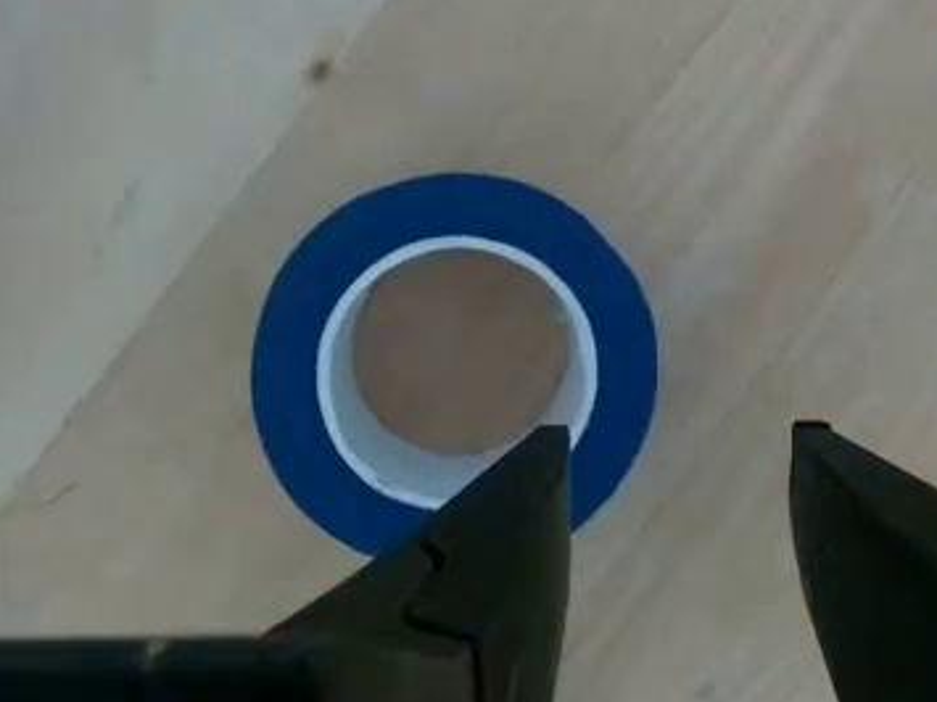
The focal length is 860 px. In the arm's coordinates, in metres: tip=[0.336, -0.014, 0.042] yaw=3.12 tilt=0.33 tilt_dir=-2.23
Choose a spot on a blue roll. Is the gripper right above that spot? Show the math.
Blue roll: pixel (457, 360)
Spot straight below the gripper: (632, 414)
Error right in the image ≈ -0.026 m
Error up in the image ≈ 0.005 m
Image right, in the arm's axes = (cos(yaw), sin(yaw)) = (cos(3.12), sin(3.12)) = (-1.000, 0.022)
Image up, in the arm's axes = (-sin(yaw), cos(yaw)) = (-0.022, -1.000)
Move = error right · image right + error up · image up = -0.026 · (-1.000, 0.022) + 0.005 · (-0.022, -1.000) = (0.026, -0.006) m
Target = tip + move = (0.336, -0.014) + (0.026, -0.006) = (0.362, -0.020) m
Distance to move = √(0.026² + (-0.006)²) = 0.027 m
Lined up (within 0.02 m)? 0.027 ≥ 0.02, so no
